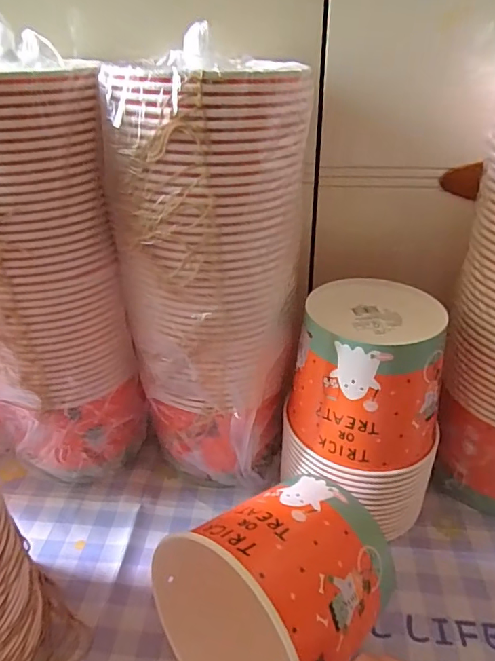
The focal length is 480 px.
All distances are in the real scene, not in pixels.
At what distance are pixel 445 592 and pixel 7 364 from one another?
0.476m

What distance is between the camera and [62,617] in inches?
17.39

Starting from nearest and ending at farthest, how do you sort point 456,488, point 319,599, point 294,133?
1. point 319,599
2. point 294,133
3. point 456,488

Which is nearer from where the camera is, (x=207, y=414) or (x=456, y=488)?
(x=207, y=414)

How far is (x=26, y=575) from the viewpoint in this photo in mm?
409

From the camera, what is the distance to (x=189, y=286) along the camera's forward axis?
1.332 feet

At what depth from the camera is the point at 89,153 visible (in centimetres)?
40.0

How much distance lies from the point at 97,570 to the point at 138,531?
0.181 feet

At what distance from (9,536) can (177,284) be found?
240 mm

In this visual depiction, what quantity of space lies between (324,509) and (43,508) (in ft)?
1.123

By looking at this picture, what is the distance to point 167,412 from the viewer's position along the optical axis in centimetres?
49.7

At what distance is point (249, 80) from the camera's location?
0.338m

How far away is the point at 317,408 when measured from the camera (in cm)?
45.6

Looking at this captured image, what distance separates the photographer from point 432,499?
0.549 meters

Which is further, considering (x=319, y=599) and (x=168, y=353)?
(x=168, y=353)

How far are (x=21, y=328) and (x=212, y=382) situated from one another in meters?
0.185

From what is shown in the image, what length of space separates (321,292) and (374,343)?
104 millimetres

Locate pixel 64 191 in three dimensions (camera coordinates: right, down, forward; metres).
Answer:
(-0.152, -0.115, 0.397)

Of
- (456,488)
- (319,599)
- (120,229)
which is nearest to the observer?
(319,599)

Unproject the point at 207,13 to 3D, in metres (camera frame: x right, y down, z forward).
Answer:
(-0.052, -0.414, 0.625)

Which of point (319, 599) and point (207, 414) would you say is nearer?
point (319, 599)

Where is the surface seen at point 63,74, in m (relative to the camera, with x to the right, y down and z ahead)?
(-0.141, -0.196, 0.367)

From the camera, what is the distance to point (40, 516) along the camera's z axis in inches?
21.11
